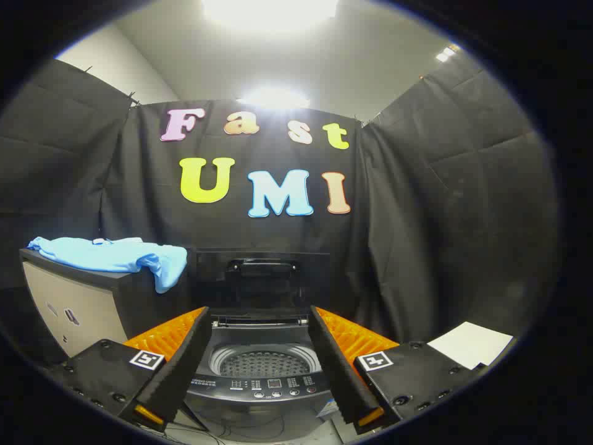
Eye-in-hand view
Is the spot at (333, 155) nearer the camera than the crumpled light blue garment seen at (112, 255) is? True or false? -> false
